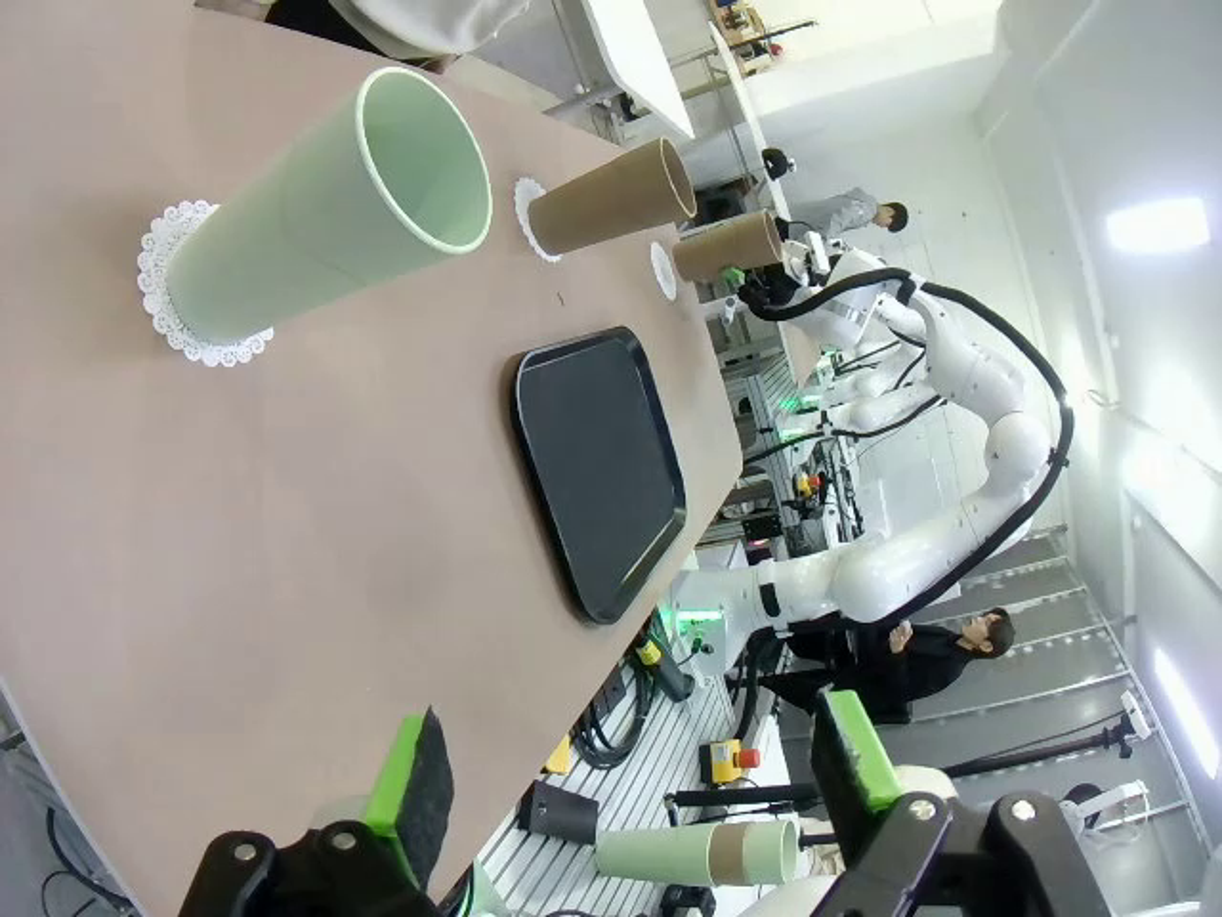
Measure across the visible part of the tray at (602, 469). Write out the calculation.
Actual span ≈ 26.4 cm
Edges: (565, 345), (640, 591)
Span in pixels = sqrt((640 - 565)^2 + (591 - 345)^2) = 257 px
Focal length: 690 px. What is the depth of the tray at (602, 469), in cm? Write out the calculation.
Distance = focal length * actual span / span in pixels = 690 * 26.4 / 257 = 70.9 cm
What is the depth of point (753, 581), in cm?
113.9
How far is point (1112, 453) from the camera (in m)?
3.263
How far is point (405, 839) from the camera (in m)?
0.096
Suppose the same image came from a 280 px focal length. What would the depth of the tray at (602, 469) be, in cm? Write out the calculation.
Distance = focal length * actual span / span in pixels = 280 * 26.4 / 257 = 28.8 cm
